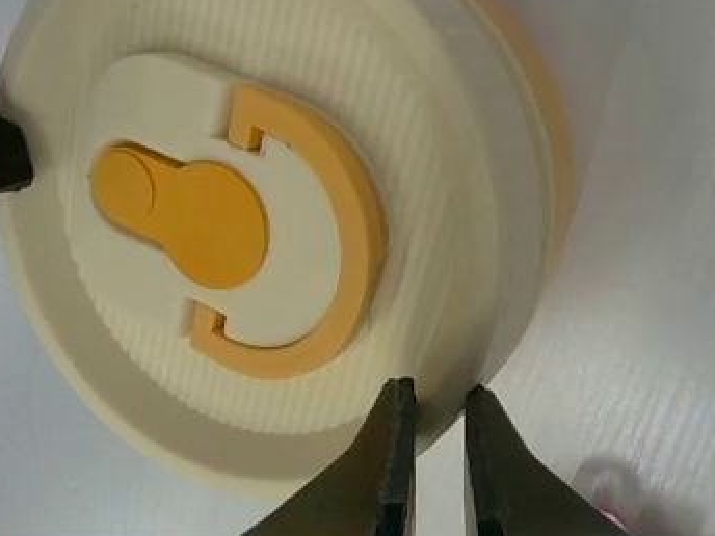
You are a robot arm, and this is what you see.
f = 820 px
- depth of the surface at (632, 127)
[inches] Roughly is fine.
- Its depth is about 7 inches.
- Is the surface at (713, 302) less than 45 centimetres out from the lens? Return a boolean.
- true
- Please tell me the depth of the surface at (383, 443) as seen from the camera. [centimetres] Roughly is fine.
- Around 11 centimetres.
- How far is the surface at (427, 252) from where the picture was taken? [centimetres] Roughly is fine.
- 14 centimetres.
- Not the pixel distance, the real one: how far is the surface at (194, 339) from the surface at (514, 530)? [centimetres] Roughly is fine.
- Straight line: 10 centimetres.
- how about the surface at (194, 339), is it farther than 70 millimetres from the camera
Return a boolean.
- true
